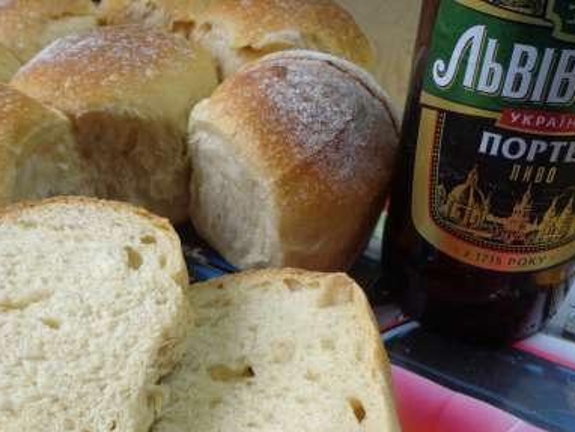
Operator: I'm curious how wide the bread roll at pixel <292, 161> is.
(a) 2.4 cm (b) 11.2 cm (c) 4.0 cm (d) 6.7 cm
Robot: d
